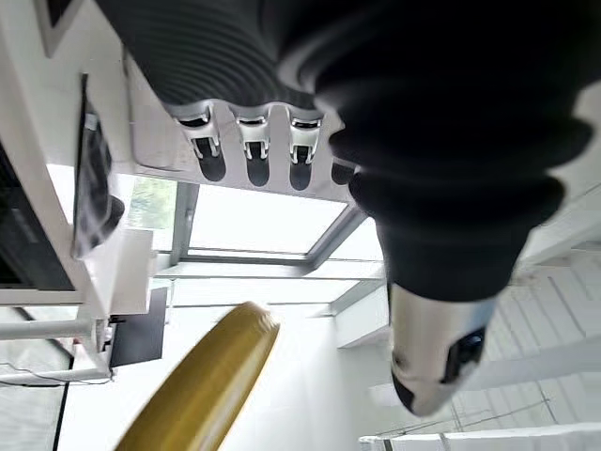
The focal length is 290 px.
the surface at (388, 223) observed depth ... 5.6 cm
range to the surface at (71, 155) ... 37.8 cm
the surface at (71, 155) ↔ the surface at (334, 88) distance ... 45.9 cm
